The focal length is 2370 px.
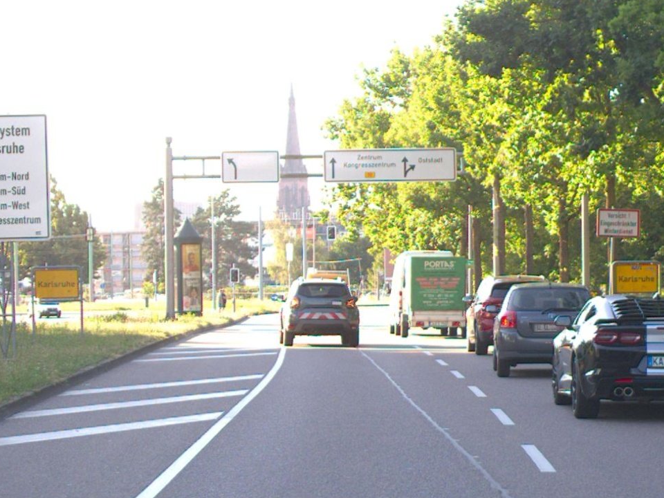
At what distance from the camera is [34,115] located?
3784cm

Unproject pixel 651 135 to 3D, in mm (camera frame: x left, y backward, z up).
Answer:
(-7005, -51795, 2483)

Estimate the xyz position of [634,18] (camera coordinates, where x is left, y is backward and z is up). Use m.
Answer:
(-5.47, -42.76, 4.14)

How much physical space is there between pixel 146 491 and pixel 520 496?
8.60ft

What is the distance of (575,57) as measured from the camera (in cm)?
4443

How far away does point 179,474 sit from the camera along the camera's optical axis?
18.0 m

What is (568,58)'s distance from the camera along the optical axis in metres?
44.5

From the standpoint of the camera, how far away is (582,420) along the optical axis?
81.1ft

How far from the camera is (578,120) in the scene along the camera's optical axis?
53192 mm

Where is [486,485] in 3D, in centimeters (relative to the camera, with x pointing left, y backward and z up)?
(-113, -1725, -172)

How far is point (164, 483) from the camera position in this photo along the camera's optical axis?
17.3 meters

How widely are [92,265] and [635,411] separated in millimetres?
24119

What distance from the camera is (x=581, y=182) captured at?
212 ft

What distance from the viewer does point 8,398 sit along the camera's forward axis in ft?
84.4

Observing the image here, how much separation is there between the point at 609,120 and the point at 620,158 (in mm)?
1155
